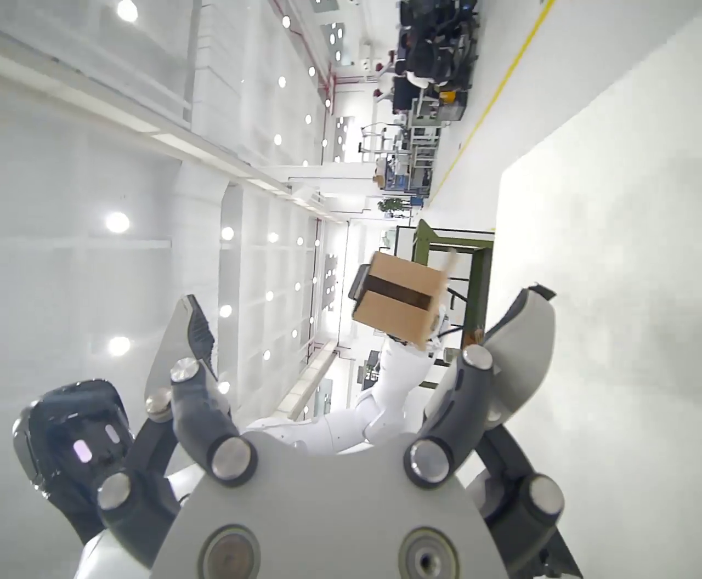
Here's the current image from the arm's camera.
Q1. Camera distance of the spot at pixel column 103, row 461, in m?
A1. Depth: 0.40 m.

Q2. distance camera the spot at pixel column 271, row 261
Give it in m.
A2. 5.83 m.

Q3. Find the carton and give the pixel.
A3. column 397, row 306

